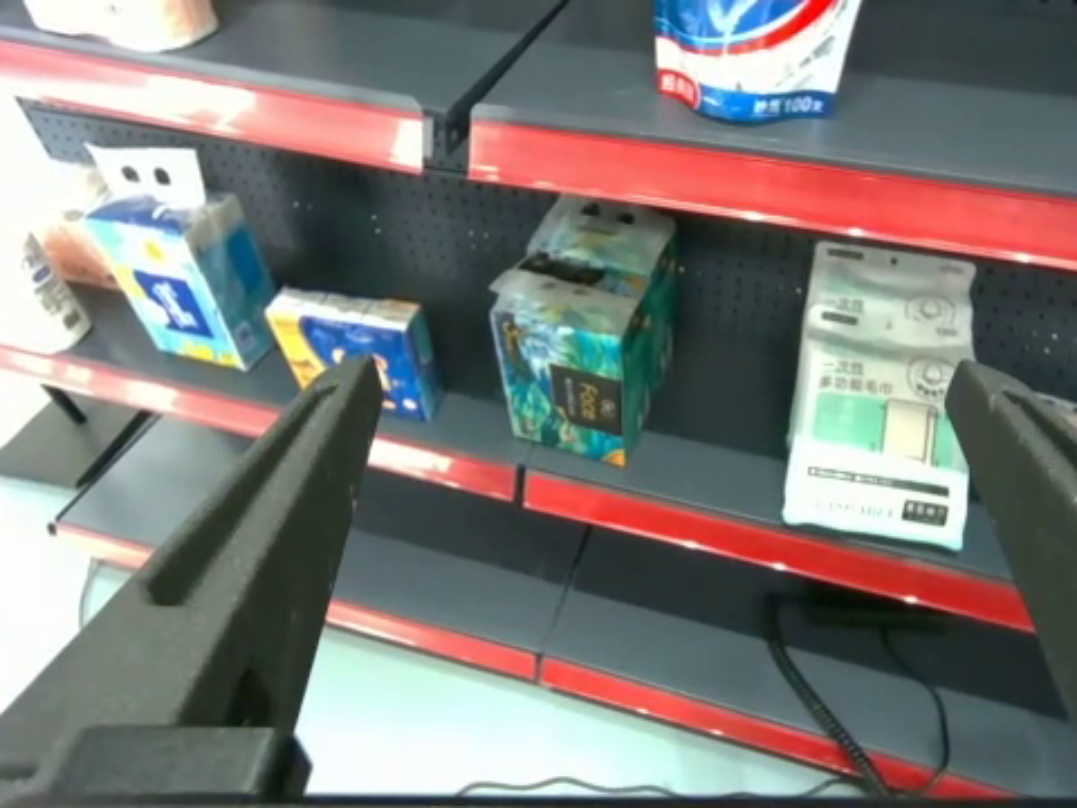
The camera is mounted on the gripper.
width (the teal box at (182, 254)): 6.2 inches
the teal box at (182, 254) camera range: 29.6 inches
